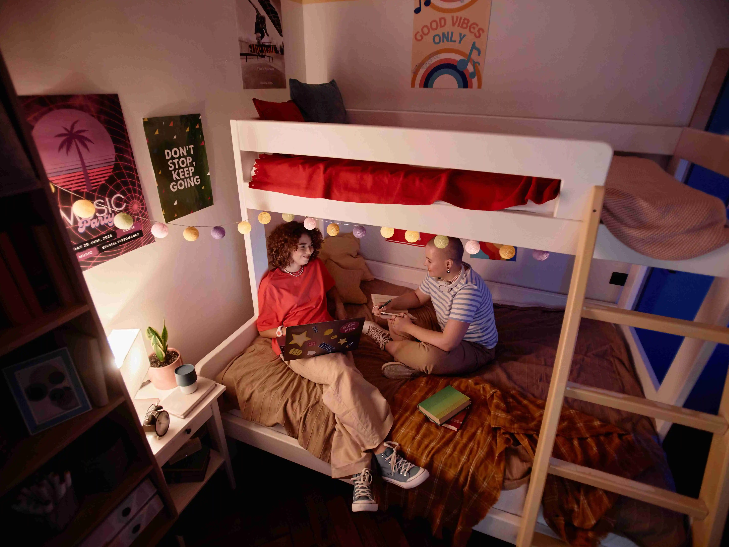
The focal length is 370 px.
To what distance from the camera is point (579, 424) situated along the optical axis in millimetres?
1570

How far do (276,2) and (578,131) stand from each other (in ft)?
6.55

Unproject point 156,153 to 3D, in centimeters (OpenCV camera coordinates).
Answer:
(-90, -52, 162)

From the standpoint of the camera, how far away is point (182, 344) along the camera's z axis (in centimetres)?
201

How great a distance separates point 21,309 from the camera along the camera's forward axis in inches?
39.3

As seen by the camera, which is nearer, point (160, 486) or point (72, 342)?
point (72, 342)

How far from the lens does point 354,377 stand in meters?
1.68

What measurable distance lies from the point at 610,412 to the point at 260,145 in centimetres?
196

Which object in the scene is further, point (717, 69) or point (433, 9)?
point (433, 9)

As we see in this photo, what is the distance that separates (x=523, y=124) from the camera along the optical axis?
2302 millimetres

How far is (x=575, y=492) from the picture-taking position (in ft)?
4.49

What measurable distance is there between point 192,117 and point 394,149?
1072mm

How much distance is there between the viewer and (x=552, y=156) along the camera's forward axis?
1.19m

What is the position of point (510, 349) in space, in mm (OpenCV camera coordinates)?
(843, 438, 2122)

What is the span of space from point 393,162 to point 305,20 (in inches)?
76.7

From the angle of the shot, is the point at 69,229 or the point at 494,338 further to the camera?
the point at 494,338

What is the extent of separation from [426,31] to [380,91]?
469 millimetres

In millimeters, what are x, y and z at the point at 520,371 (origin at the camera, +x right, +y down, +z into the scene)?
(818, 516, 1933)

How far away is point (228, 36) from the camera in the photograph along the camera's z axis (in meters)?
1.94

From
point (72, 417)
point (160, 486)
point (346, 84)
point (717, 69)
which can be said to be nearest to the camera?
point (72, 417)

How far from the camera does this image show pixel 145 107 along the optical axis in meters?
1.56

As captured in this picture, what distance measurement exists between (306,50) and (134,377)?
2.43m

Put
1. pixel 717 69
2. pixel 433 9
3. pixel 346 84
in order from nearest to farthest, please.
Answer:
1. pixel 717 69
2. pixel 433 9
3. pixel 346 84
